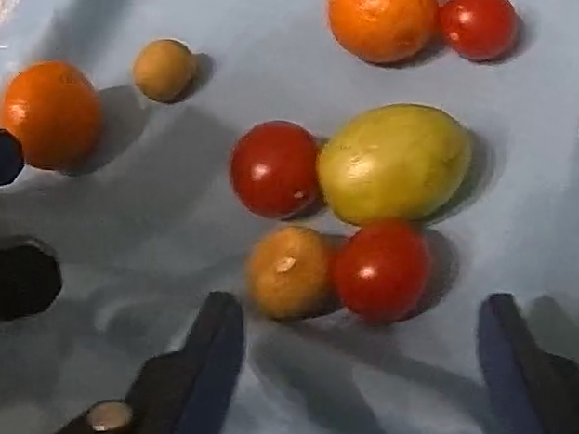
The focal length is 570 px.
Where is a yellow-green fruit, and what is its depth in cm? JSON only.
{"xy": [395, 163], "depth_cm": 15.5}
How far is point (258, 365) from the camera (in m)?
0.150
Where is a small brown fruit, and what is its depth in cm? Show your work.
Position in the image: (288, 272)
Endpoints: (289, 226), (289, 321)
Span in the image = 321 − 226 = 95 px
Physical span ≈ 2.6 cm
Distance = focal length × physical span / span in the image = 570 × 2.6 / 95 = 15.6 cm
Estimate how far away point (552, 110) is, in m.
0.188
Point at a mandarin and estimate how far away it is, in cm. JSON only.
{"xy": [384, 9], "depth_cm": 19.2}
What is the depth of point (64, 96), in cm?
20.1
